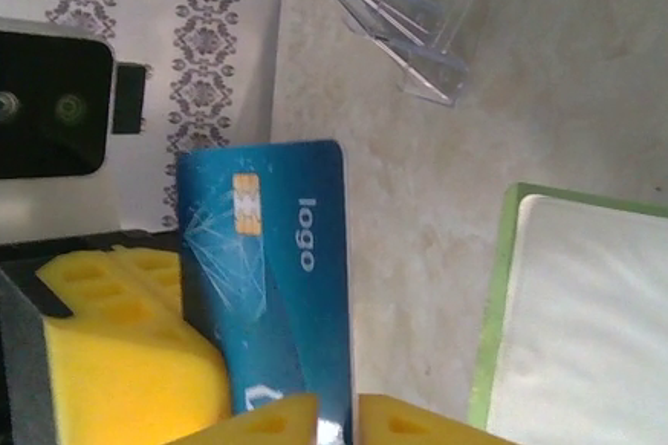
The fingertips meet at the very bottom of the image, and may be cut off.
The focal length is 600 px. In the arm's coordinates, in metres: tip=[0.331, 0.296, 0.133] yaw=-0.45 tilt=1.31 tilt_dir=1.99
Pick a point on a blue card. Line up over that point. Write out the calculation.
Blue card: pixel (283, 268)
Where the gripper would land: (348, 424)
Gap right in the image ≈ -0.010 m
Gap up in the image ≈ 0.025 m
Image right, in the arm's axes = (cos(yaw), sin(yaw)) = (cos(-0.45), sin(-0.45)) = (0.900, -0.435)
Image up, in the arm's axes = (-sin(yaw), cos(yaw)) = (0.435, 0.900)
Move = gap right × image right + gap up × image up = -0.010 × (0.900, -0.435) + 0.025 × (0.435, 0.900) = (0.002, 0.027) m
Goal = tip + move = (0.331, 0.296) + (0.002, 0.027) = (0.333, 0.323) m
Length of the move = √(0.002² + 0.027²) = 0.027 m
Lined up already (within 0.02 m)? 0.027 ≥ 0.02, so no
